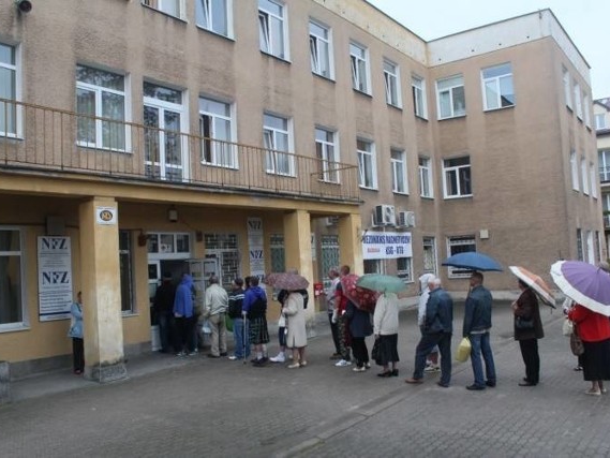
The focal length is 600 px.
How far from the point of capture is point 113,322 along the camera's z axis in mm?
10471

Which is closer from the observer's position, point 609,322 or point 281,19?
point 609,322

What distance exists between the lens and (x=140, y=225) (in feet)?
43.3

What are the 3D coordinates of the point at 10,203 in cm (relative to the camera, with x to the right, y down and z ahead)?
(-536, -47, 1101)

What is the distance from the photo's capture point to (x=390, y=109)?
22.0 metres

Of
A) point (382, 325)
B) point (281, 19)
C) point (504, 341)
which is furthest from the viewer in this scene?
point (281, 19)

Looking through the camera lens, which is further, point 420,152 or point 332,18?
point 420,152

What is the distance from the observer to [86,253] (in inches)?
414

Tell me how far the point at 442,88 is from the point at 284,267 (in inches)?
502

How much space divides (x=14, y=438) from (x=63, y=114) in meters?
6.09

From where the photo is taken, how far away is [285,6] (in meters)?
17.1

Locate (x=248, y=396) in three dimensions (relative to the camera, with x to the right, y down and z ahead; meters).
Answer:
(-0.84, 2.46, 8.88)

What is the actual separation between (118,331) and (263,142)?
6850 mm

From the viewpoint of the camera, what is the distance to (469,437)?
648cm

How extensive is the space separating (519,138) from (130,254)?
1659 centimetres

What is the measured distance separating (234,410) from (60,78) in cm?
707

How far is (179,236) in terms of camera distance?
1421 cm

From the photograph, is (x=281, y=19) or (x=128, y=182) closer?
(x=128, y=182)

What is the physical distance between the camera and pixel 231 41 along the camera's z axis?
15.0 meters

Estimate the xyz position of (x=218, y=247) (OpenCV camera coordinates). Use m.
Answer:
(-2.17, 0.46, 15.06)

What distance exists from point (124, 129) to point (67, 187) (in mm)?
2747

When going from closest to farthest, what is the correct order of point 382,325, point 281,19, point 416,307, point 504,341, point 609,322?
point 609,322 < point 382,325 < point 504,341 < point 281,19 < point 416,307

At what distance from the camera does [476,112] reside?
24.4 metres
